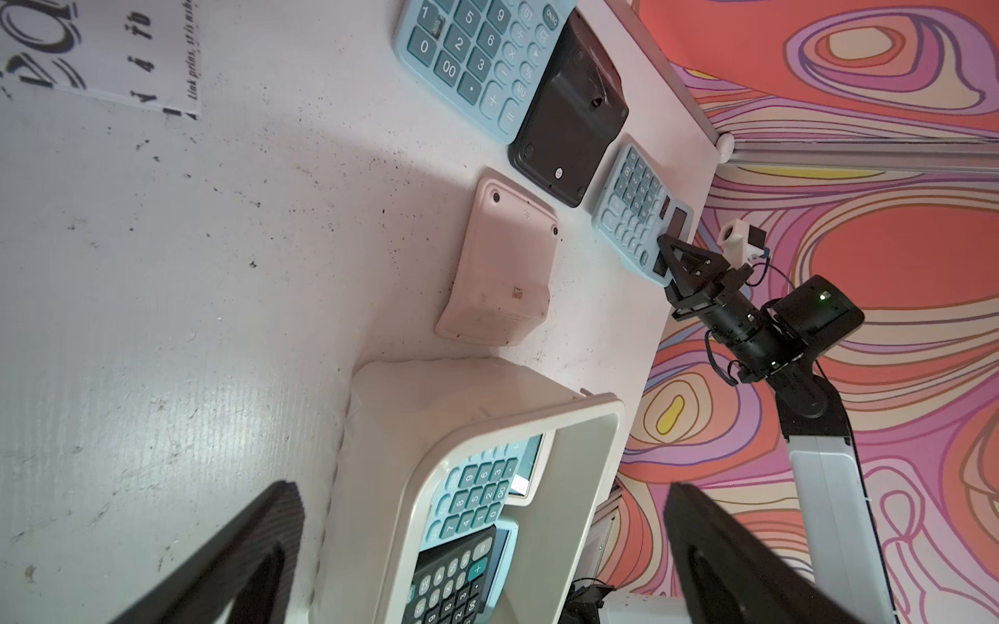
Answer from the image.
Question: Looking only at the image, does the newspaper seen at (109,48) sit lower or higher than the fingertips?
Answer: higher

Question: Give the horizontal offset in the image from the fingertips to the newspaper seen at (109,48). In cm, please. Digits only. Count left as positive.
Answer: 14.8

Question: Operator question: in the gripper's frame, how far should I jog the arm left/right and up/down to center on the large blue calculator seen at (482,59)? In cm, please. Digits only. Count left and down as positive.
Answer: 1.5, -12.5

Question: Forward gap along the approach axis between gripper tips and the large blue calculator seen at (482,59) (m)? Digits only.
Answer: 0.250

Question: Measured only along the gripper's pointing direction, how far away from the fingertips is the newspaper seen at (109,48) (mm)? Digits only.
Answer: 96

